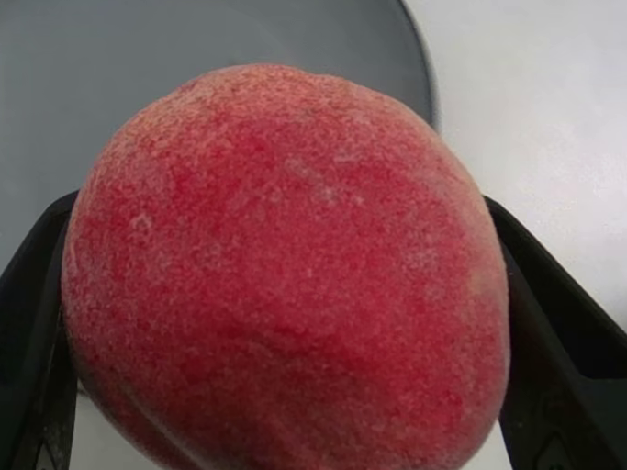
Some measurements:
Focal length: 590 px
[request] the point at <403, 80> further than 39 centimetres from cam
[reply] No.
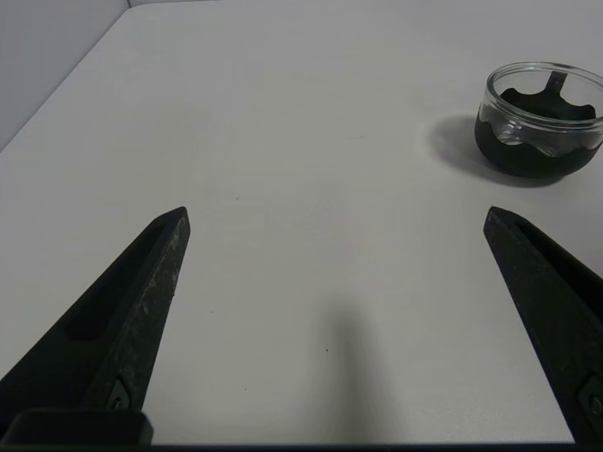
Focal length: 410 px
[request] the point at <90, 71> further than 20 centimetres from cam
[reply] Yes.
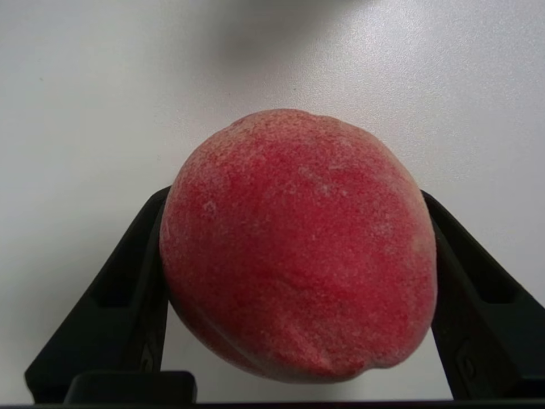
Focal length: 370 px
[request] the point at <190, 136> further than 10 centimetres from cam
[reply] Yes.
